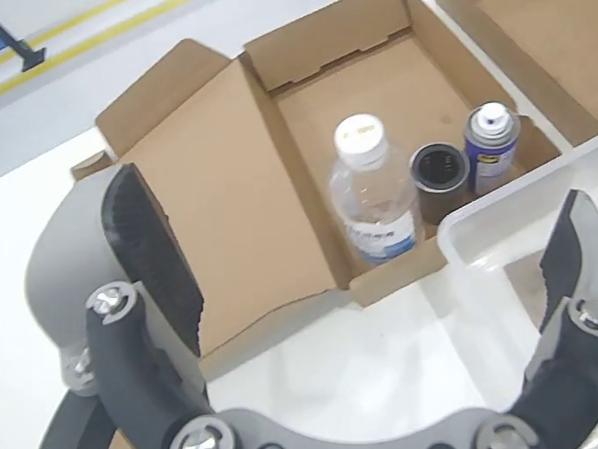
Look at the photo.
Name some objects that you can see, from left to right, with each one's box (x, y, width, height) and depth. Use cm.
clear plastic bottle: [329, 114, 92, 150]; 27.5 cm
black cylindrical can: [411, 143, 59, 82]; 37.6 cm
blue spray can: [465, 102, 55, 94]; 32.8 cm

